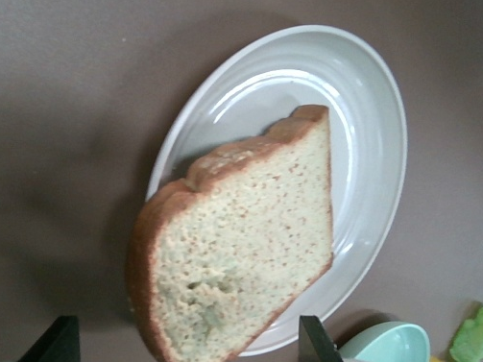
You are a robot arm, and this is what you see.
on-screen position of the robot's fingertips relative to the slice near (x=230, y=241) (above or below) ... Below.
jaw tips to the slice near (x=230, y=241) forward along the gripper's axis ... 2 cm.
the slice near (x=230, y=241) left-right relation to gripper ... Right.
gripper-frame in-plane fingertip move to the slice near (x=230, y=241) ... Right: 2 cm; up: 3 cm.
